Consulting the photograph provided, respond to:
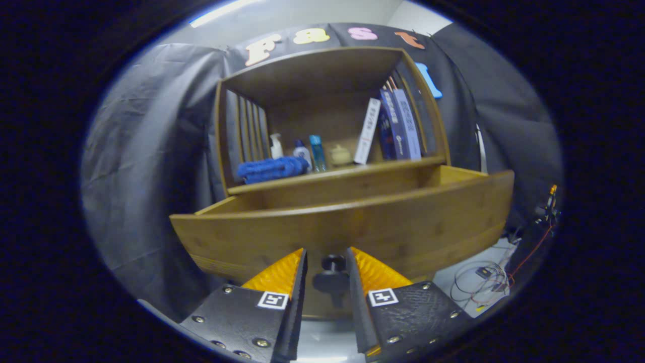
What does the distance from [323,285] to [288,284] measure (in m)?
0.061

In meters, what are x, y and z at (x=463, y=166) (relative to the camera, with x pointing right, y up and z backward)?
(0.782, 0.145, -0.701)

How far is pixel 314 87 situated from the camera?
537 millimetres

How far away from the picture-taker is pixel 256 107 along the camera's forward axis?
56.3 cm

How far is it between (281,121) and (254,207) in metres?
0.475

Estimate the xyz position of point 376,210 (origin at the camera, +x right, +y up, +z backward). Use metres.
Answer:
(0.044, -0.024, -0.143)

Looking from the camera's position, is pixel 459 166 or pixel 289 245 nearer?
pixel 289 245

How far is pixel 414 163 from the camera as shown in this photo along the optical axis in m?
0.320

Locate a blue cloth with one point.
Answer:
[271,169]

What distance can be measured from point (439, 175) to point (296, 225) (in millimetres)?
349

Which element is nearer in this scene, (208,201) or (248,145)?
(248,145)

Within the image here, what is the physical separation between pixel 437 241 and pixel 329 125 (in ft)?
2.109

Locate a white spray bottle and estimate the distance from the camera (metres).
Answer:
[276,147], 0.608 metres

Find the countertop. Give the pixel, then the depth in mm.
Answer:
(342, 171), 339 mm

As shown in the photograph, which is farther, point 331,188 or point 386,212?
point 331,188

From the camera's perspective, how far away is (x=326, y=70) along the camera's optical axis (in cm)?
41.2

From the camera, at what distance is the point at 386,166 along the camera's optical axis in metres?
0.327

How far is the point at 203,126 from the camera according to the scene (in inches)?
24.41

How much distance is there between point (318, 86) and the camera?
1.743ft

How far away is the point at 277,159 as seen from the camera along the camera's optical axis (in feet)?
1.331
